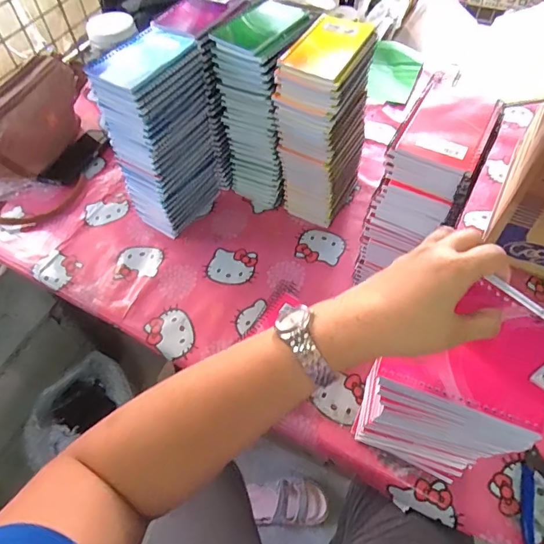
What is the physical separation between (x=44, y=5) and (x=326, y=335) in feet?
3.35

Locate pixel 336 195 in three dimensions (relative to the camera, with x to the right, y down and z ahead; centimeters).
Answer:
(10.9, -13.0, 72.9)

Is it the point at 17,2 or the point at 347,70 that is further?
the point at 17,2

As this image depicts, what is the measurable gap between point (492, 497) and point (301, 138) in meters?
0.53

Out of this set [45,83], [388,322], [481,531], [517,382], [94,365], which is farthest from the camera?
[94,365]

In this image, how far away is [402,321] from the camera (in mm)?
287

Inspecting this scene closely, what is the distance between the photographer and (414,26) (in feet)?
5.12

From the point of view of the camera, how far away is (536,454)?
0.54m

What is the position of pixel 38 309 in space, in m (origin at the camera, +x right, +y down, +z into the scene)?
(-0.597, 0.096, 1.104)

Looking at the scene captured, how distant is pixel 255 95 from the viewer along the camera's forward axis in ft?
2.04

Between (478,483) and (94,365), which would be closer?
(478,483)

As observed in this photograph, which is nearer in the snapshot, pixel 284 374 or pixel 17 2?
pixel 284 374

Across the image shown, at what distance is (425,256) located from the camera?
305 millimetres

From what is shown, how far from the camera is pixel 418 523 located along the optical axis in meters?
0.55

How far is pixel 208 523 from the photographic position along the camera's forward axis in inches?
27.48

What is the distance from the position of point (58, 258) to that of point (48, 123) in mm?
306

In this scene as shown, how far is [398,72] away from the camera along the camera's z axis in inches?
39.36

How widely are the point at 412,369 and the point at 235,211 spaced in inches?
19.84

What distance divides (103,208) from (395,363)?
2.064 feet

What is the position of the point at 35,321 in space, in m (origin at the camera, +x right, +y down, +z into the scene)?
(-0.605, 0.127, 1.101)

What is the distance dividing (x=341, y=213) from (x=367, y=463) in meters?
0.42

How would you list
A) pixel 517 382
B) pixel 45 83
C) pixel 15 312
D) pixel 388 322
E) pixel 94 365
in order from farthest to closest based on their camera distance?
pixel 94 365 > pixel 15 312 > pixel 45 83 > pixel 517 382 > pixel 388 322

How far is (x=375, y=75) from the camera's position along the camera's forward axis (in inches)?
39.47
